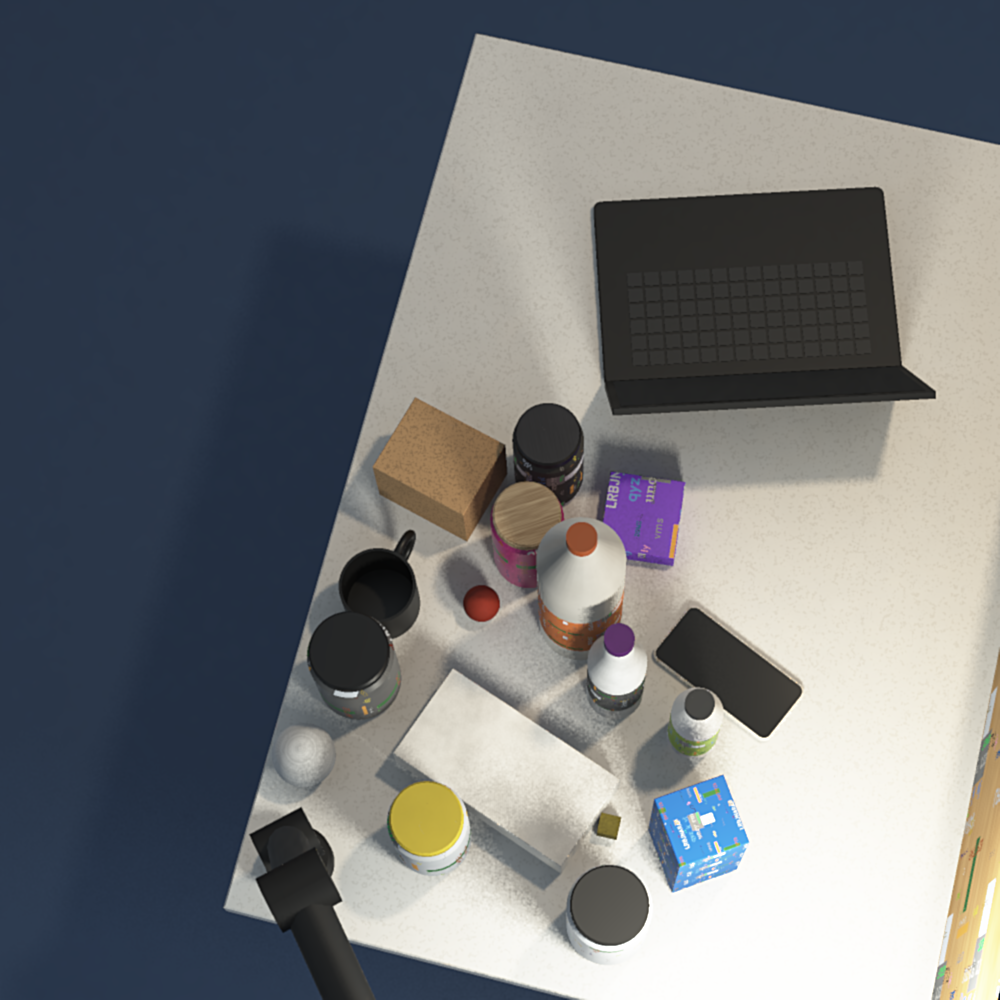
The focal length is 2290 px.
**Question:** I'd like the distance from the camera to the cube at (x=609, y=826). Reply in plain English.
**Answer:** The estimated depth of the cube at (x=609, y=826) from the camera is 237 cm.

**Question:** Which is nearer to us in this shot, point (x=347, y=425) or the mug at (x=383, y=586)? Reply in plain English.
**Answer:** Of point (x=347, y=425) and the mug at (x=383, y=586), the shallower in depth is the mug at (x=383, y=586).

**Question:** Next, the distance between the cube at (x=609, y=826) and the jar at (x=549, y=450). Reply in plain English.
**Answer:** From the cube at (x=609, y=826) to the jar at (x=549, y=450) it is 39 cm.

**Question:** Length of the straight line joining point (x=692, y=398) and the mug at (x=383, y=586)? Reply in plain English.
**Answer:** As the crow flies, point (x=692, y=398) to the mug at (x=383, y=586) is 40 cm.

**Question:** What's the range from the camera to the jar at (x=549, y=450)? Reply in plain English.
**Answer:** The depth of the jar at (x=549, y=450) is 236 cm.

**Question:** dist point (x=475, y=805) to point (x=661, y=521)? Reply in plain English.
**Answer:** From point (x=475, y=805) to point (x=661, y=521) it is 37 cm.

**Question:** Determine the distance from point (x=374, y=691) to point (x=612, y=729). Reply in plain English.
**Answer:** The direct distance between point (x=374, y=691) and point (x=612, y=729) works out to 27 cm.

